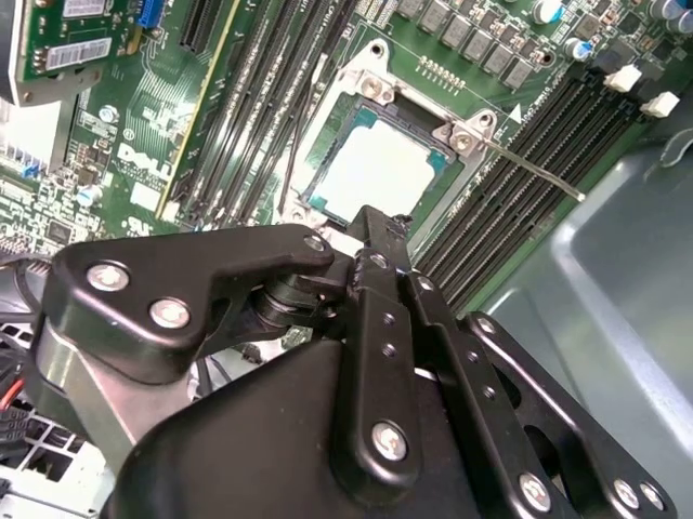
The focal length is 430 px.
Say the depth of pixel (667, 240). Use millimetres. Number only.
160
How far does the camera sit from the thin locking lever at (550, 176)? Use millimetres. Number only.
196
Please tell me the depth of pixel (676, 329) as seen from the camera. Use millimetres. Number only.
141
